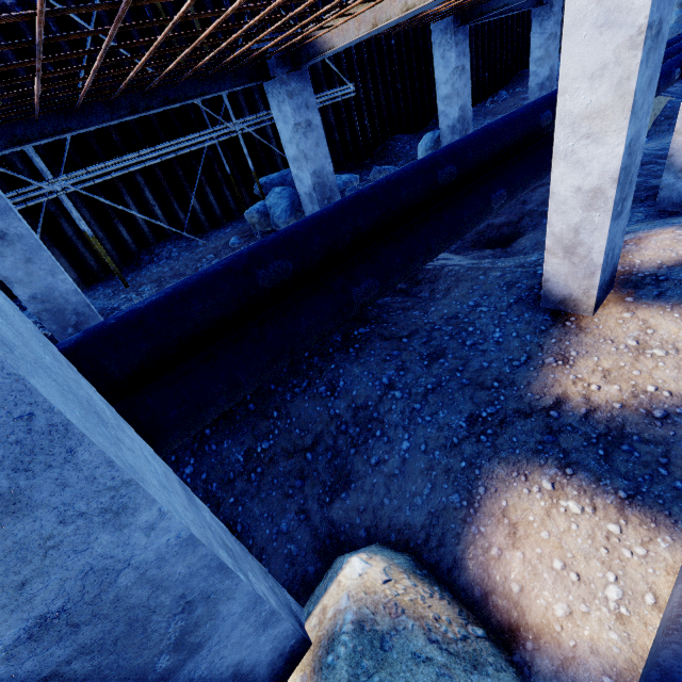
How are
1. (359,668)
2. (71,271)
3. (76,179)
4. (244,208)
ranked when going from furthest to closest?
(244,208) > (71,271) > (76,179) > (359,668)

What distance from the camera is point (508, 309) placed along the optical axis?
15.5ft

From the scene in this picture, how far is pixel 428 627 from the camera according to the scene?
87.6 inches

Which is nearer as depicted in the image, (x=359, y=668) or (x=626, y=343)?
(x=359, y=668)

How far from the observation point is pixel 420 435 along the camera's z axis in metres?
3.75

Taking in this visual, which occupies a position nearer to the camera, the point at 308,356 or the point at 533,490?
the point at 533,490

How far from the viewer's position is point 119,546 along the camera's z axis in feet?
3.75

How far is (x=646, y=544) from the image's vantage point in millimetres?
2572

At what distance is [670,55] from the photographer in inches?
459

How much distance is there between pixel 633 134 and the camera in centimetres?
315

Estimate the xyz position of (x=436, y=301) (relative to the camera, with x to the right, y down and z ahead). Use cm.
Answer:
(152, -64, 545)

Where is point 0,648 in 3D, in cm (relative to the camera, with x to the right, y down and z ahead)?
(-100, 90, 100)

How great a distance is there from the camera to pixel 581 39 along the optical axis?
293cm

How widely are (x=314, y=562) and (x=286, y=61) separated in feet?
24.3

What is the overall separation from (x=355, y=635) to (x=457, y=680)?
601mm

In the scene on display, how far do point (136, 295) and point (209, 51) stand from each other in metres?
5.02

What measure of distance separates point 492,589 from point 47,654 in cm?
294

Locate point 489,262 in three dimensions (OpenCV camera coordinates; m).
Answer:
(2.73, -1.44, 6.26)

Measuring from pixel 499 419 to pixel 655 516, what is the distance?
52.9 inches

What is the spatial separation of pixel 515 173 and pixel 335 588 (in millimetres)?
6662

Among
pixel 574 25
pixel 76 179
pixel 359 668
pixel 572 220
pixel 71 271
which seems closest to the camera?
pixel 359 668

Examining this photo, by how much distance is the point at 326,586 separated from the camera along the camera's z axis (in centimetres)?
279
